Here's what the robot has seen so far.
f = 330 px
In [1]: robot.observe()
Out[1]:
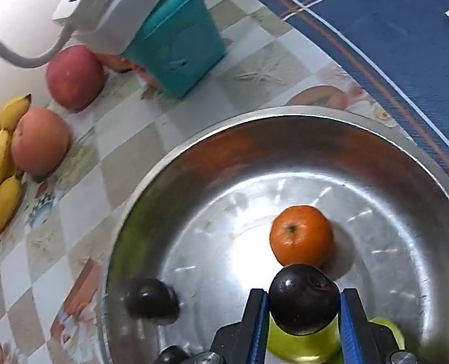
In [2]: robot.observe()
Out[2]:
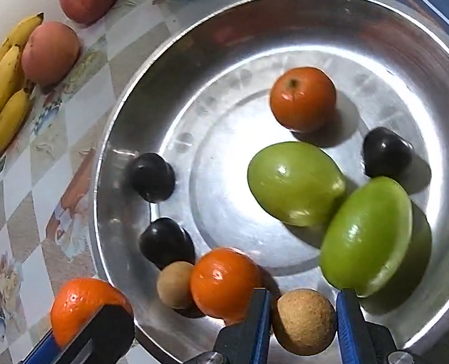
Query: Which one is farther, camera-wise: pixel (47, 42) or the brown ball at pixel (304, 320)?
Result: pixel (47, 42)
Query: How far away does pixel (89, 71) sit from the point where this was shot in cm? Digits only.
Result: 30.9
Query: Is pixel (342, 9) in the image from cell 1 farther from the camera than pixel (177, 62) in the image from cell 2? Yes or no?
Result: yes
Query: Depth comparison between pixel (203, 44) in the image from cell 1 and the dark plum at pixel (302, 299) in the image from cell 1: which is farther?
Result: pixel (203, 44) in the image from cell 1
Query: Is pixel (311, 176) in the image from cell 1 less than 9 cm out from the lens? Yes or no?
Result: no
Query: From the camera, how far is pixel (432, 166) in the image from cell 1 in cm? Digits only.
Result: 14.6
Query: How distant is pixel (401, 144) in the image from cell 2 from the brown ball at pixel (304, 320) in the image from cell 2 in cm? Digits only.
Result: 9.2
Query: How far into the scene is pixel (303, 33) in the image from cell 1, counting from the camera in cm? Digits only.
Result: 26.9
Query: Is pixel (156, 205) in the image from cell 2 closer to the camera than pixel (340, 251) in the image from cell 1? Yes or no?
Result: no
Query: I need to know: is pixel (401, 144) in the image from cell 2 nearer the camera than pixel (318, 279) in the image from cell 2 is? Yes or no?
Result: yes
